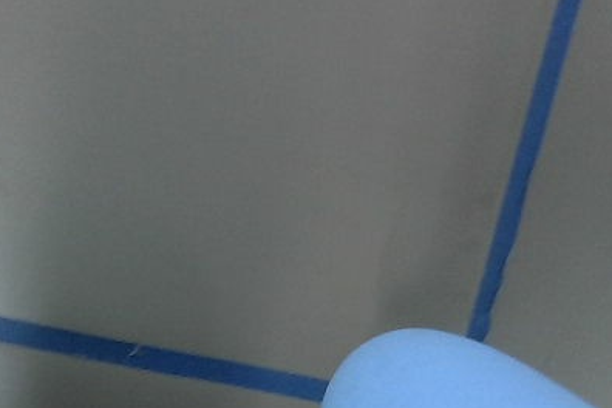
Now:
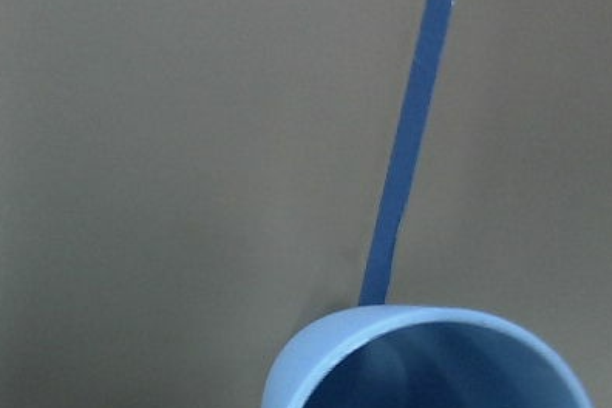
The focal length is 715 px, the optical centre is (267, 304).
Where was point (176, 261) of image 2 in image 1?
[273, 211]
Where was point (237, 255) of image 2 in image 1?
[328, 208]
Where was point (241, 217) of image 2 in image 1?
[334, 172]
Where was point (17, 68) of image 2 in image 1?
[136, 22]
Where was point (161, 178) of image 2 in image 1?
[263, 132]
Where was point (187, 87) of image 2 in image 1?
[291, 48]
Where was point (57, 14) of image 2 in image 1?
out of view
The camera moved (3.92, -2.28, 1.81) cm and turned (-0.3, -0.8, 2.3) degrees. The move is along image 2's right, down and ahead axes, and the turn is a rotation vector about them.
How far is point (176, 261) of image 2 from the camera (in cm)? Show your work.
Match in image 1: (273, 211)
Lens distortion: small
Without the rotation = (273, 211) rotated by (0.3, 0.8, -2.3) degrees = (279, 207)
Disparity in x = 279 - 176 = 103 px
Pixels from centre = 279 - 267 = 12 px
Depth = (focal length · move right - pixels from centre · move ahead) / disparity = (715 · 3.92 - 12 · 1.81) / 103 = (2802.8 - 21.72) / 103 = 2781.08 / 103 = 27.0 cm
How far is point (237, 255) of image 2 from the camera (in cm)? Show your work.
Match in image 1: (328, 208)
Lens distortion: small
Without the rotation = (328, 208) rotated by (0.3, 0.8, -2.3) degrees = (334, 201)
Disparity in x = 334 - 237 = 97 px
Pixels from centre = 334 - 267 = 67 px
Depth = (focal length · move right - pixels from centre · move ahead) / disparity = (715 · 3.92 - 67 · 1.81) / 97 = (2802.8 - 121.27) / 97 = 2681.53 / 97 = 27.6 cm
